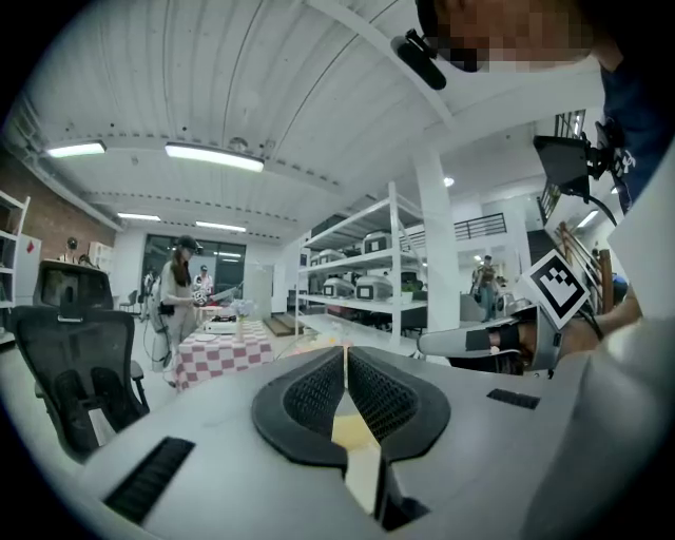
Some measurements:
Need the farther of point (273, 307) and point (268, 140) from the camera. I think point (273, 307).
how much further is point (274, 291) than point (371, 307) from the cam It's 3.68m farther away.
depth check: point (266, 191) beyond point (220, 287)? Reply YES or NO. NO
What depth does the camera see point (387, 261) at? It's 1.44m away.
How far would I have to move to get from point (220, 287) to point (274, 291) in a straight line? Around 1.71m.
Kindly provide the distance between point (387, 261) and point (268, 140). I get 2.05m.
